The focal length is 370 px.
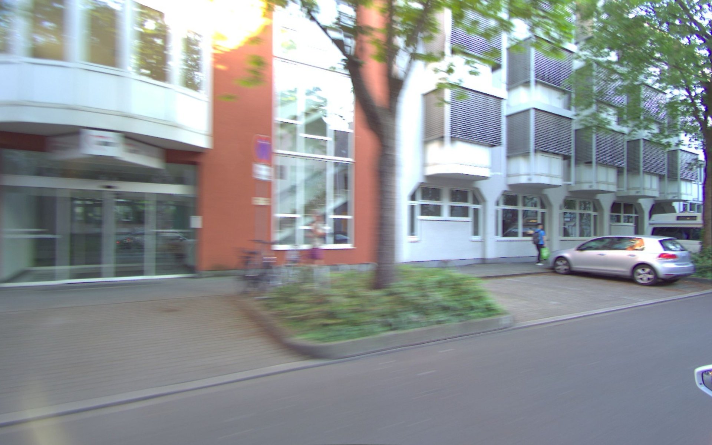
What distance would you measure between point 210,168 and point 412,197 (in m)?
7.16

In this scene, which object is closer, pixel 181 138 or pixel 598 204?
pixel 181 138

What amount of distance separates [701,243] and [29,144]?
67.8ft

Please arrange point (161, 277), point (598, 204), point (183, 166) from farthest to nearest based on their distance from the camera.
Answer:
point (598, 204) > point (183, 166) > point (161, 277)

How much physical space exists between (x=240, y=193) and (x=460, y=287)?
23.1ft

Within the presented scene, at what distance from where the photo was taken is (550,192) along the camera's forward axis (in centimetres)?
1781

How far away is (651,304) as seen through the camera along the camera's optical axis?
7.85 metres

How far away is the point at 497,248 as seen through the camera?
16.2 metres

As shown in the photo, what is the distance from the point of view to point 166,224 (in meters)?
10.00

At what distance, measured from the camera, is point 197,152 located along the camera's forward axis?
991 centimetres

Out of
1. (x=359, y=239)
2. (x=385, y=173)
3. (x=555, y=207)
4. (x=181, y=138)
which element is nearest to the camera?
(x=385, y=173)

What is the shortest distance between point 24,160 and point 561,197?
24.2 m

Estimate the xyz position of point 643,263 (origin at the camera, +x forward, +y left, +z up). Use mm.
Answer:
(11126, -8663, -1108)

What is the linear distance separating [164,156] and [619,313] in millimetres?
11077

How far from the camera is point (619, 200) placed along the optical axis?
21765 mm

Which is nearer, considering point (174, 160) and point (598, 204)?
point (174, 160)

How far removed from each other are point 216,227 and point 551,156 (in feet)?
45.9

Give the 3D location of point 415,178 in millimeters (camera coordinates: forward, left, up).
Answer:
(13487, -2082, 1649)

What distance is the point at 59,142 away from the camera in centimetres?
820

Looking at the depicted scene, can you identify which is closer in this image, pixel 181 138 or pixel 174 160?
pixel 181 138

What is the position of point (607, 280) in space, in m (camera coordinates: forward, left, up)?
(11.32, -7.73, -1.65)

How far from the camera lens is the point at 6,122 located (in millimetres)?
7447

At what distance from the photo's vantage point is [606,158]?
18.0 m
